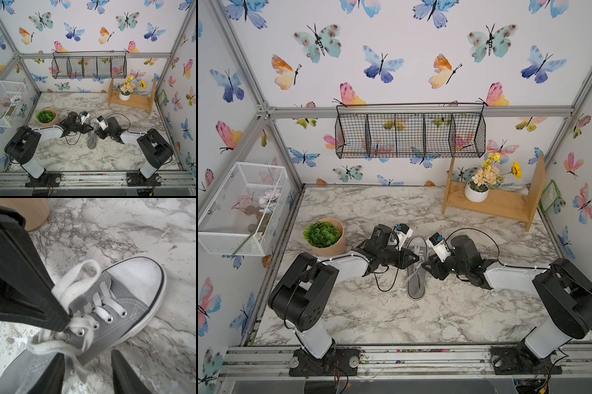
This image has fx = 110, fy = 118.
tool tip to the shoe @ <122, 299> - 0.066 m.
